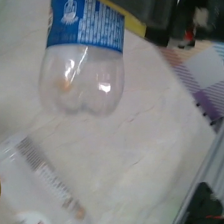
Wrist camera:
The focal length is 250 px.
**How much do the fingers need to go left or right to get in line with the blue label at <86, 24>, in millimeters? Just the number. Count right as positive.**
-21

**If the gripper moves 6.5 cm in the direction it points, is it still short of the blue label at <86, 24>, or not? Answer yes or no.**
Yes

